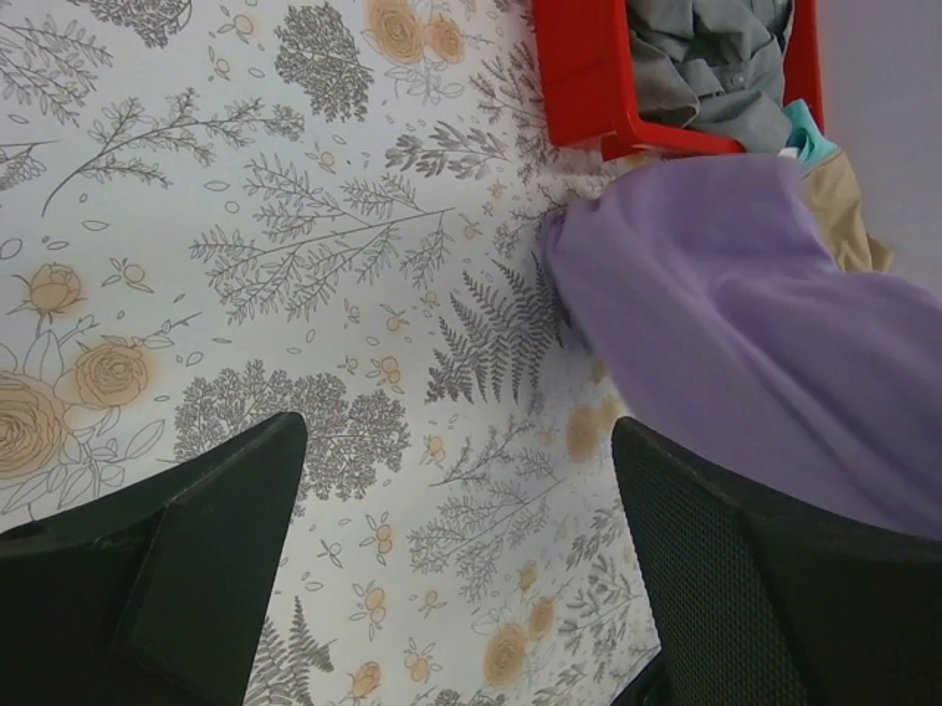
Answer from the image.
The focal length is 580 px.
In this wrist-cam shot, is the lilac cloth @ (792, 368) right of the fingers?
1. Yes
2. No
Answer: 1
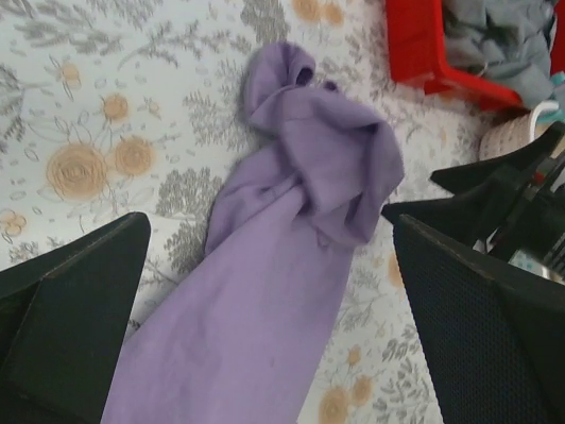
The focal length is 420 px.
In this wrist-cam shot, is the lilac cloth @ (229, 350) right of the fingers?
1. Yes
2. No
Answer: 2
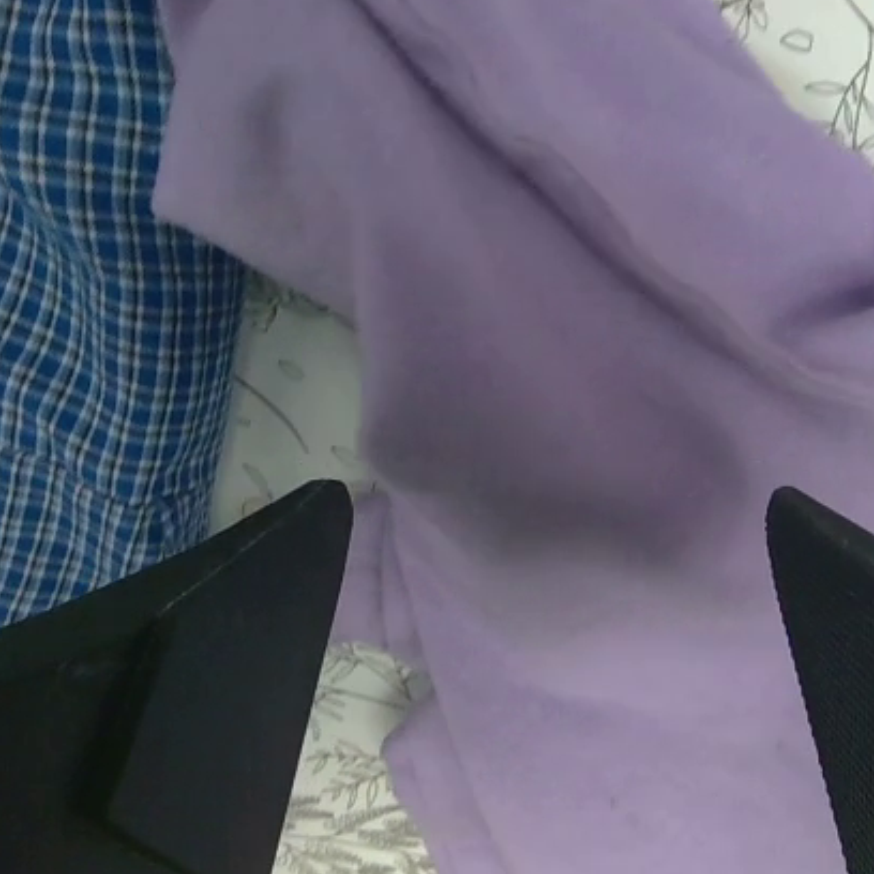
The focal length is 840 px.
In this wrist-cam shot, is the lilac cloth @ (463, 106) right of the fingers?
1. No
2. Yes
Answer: 1
